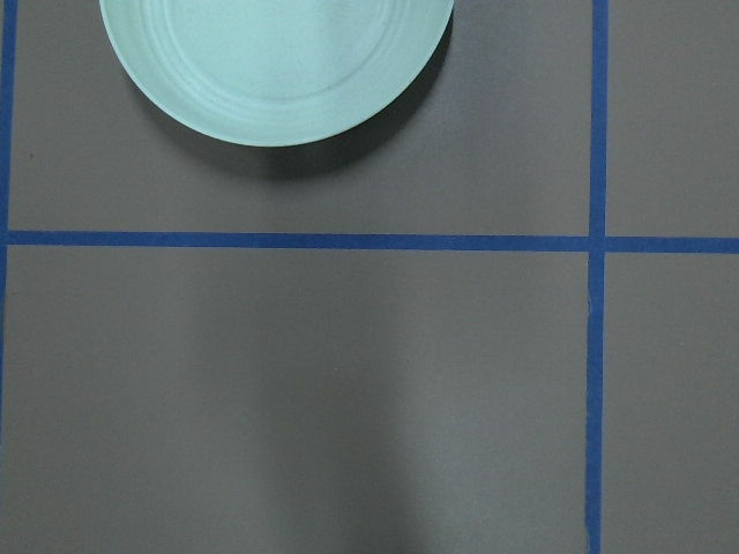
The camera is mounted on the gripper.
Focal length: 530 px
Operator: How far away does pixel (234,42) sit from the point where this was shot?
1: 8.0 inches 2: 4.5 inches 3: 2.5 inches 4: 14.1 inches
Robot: 4
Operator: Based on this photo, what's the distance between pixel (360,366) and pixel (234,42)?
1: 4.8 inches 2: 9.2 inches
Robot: 2
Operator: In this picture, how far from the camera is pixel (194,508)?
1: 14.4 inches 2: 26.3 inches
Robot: 1
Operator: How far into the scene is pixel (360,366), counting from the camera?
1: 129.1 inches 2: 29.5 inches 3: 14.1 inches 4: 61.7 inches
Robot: 3
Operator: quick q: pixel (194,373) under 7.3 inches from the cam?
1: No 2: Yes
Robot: 1
